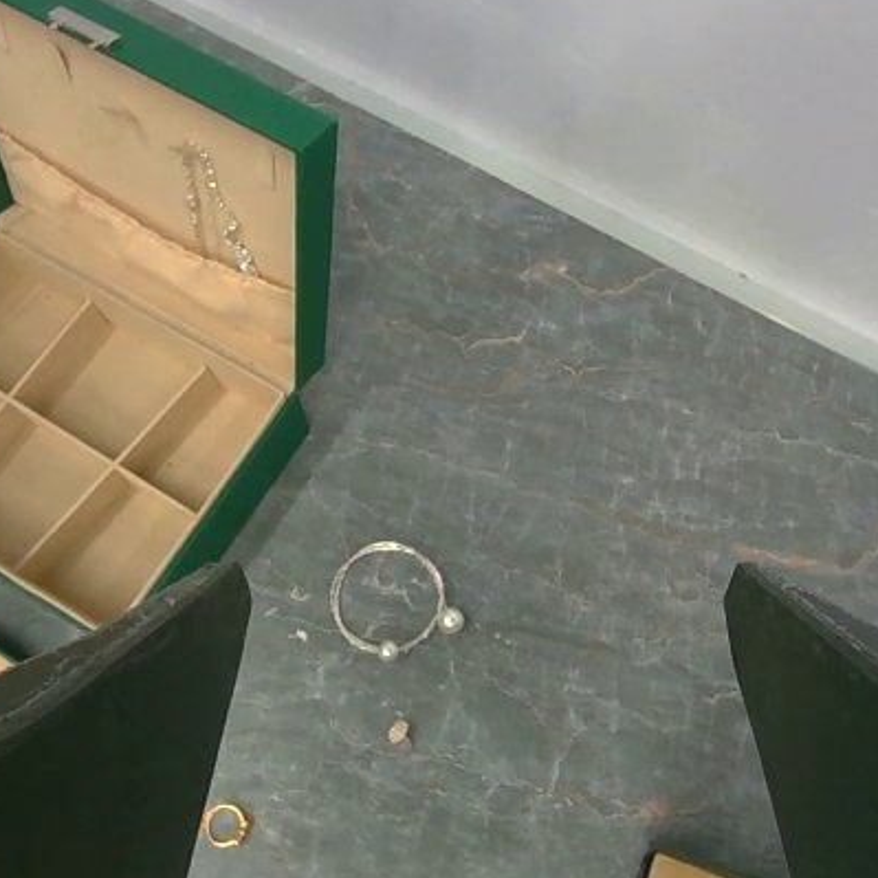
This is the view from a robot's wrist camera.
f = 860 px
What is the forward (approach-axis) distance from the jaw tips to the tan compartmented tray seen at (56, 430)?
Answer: 267 millimeters
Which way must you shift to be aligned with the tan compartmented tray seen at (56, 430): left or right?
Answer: left
